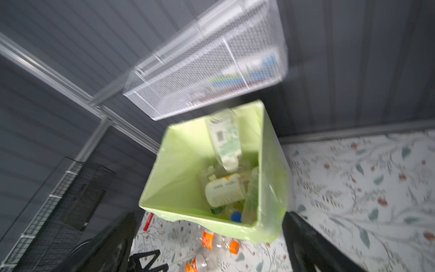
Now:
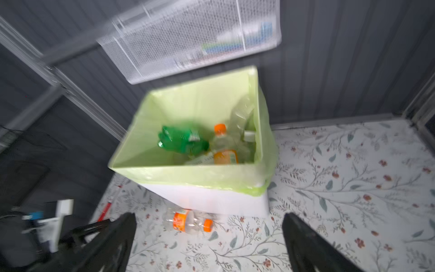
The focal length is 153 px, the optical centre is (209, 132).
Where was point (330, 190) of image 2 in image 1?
[375, 222]
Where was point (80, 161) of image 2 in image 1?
[128, 178]
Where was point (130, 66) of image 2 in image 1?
[150, 108]
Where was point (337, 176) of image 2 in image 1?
[385, 204]
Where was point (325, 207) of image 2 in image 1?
[368, 241]
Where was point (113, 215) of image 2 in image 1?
[155, 224]
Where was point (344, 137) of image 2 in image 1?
[397, 152]
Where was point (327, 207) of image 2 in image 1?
[371, 242]
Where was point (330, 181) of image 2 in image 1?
[375, 210]
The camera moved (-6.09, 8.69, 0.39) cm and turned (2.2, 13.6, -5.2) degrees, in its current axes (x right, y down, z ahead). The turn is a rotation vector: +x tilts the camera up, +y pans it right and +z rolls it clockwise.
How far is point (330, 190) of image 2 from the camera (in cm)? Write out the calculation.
Match in image 1: (375, 222)
Lens distortion: small, but non-square pixels can throw off triangulation
Depth by eye ≈ 41.2 cm
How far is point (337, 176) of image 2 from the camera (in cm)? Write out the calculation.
Match in image 1: (385, 204)
Lens distortion: small, but non-square pixels can throw off triangulation
Depth by eye ≈ 42.7 cm
